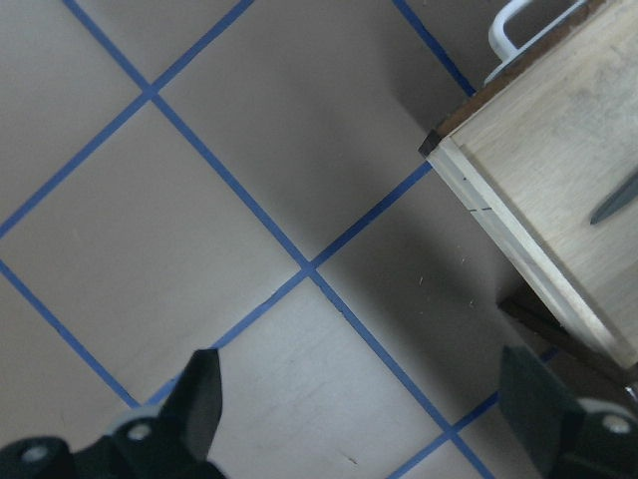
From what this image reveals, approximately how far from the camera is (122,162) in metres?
0.465

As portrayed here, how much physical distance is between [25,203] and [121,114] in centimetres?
13.3

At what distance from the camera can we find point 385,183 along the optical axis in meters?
0.480

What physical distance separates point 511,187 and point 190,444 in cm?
32.3

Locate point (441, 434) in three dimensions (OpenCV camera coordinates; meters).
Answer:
(0.129, 0.214, 0.503)

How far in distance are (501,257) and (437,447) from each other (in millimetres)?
218

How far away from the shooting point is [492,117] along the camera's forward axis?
34.0 centimetres

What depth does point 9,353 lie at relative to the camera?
0.474 meters

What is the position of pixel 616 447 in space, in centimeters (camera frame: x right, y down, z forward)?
(6.0, 4.3, 9.4)

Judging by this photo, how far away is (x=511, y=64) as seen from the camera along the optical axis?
1.100ft

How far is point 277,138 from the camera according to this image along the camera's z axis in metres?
0.471

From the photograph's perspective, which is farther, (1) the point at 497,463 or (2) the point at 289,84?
(1) the point at 497,463

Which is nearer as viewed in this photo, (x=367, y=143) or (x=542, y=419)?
(x=542, y=419)

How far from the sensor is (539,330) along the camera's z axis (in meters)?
0.461

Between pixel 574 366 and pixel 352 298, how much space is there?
24.7cm

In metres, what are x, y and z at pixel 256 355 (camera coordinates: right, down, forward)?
(-0.071, 0.124, 0.488)

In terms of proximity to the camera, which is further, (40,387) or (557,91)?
(40,387)

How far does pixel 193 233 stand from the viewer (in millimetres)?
473

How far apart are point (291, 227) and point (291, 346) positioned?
12.7 centimetres

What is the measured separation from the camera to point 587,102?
1.138 feet

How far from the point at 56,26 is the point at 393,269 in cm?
42.1

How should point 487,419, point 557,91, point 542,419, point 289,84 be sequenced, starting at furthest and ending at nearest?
point 487,419
point 289,84
point 557,91
point 542,419

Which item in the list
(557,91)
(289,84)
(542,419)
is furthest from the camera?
(289,84)
